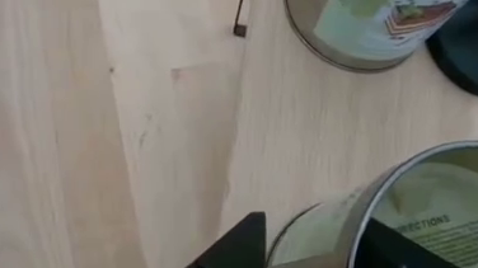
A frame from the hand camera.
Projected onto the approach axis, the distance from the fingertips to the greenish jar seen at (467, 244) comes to 2.2 centimetres.
